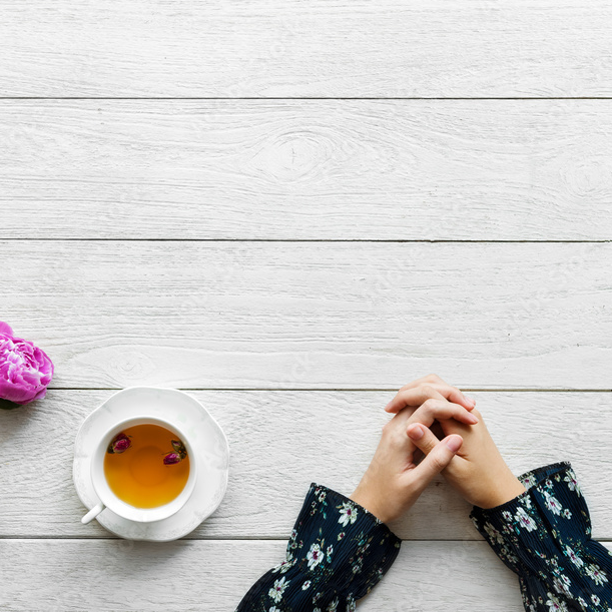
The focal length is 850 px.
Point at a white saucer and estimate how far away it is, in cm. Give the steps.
Position in the image: (201, 446)
Endpoints: (99, 406), (213, 510)
Apparent span = √((213 - 99)² + (510 - 406)²) = 154 px
True span ≈ 14.7 cm
Distance from the camera = focal length × true span / apparent span = 850 × 14.7 / 154 = 81.1 cm
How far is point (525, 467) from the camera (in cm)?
83.2
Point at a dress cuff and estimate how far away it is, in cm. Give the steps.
Position in the image: (340, 537)
Endpoints: (296, 520), (395, 558)
Apparent span = √((395 - 296)² + (558 - 520)²) = 106 px
True span ≈ 9.9 cm
Distance from the camera = focal length × true span / apparent span = 850 × 9.9 / 106 = 79.4 cm
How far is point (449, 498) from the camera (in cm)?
83.2
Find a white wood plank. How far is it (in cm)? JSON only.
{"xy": [330, 316], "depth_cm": 83.6}
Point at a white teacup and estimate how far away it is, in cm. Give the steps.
Position in the image: (122, 505)
Endpoints: (80, 518), (190, 443)
Apparent span = √((190 - 80)² + (518 - 443)²) = 133 px
True span ≈ 12.3 cm
Distance from the camera = focal length × true span / apparent span = 850 × 12.3 / 133 = 78.6 cm
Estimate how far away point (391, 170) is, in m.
0.840
